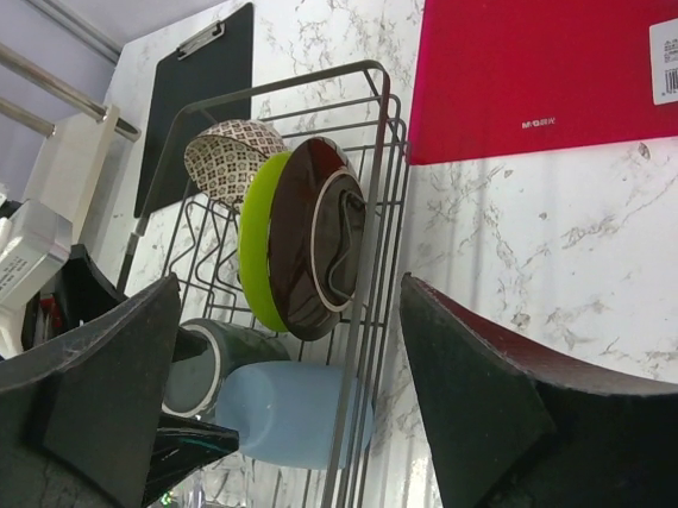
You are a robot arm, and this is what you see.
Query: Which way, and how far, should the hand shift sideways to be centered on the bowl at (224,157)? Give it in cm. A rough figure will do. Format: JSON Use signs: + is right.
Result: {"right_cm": -7}
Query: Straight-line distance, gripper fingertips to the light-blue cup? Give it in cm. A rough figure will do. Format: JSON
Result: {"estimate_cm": 17}
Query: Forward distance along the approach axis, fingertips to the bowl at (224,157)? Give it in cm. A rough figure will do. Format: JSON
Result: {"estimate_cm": 27}
